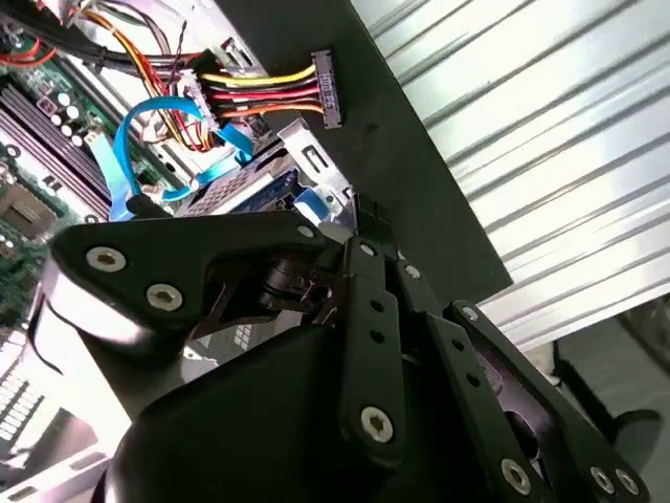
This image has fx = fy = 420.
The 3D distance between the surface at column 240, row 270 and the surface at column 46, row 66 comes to 292 mm.
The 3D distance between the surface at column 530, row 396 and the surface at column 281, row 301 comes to 67 mm.
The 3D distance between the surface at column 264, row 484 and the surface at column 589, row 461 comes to 70 mm.
